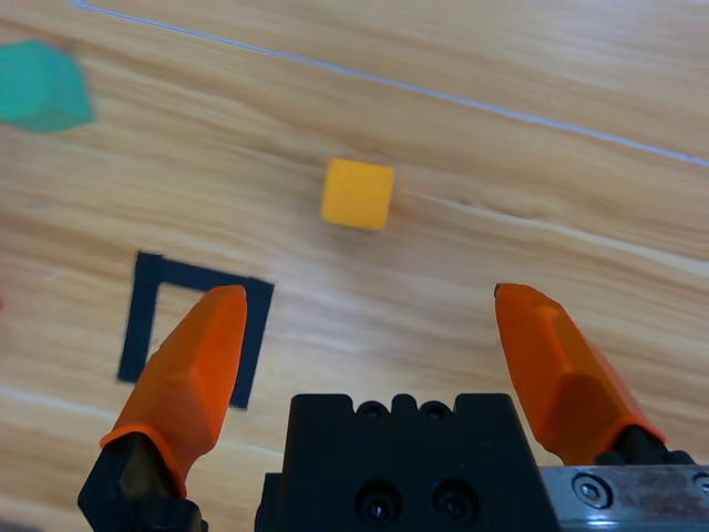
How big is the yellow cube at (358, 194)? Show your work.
Actual span ≈ 4.1 cm
Endpoints: (324, 189), (390, 199)
Apparent span = √((390 - 324)² + (199 - 189)²) = 67 px
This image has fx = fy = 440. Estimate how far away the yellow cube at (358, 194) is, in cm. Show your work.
Depth = focal length · actual span / apparent span = 440 · 4.1 / 67 = 26.9 cm
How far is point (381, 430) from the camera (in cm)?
7.6
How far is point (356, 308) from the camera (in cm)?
31.7
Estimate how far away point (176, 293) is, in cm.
31.7
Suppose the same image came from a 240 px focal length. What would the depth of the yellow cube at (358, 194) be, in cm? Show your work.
Depth = focal length · actual span / apparent span = 240 · 4.1 / 67 = 14.7 cm
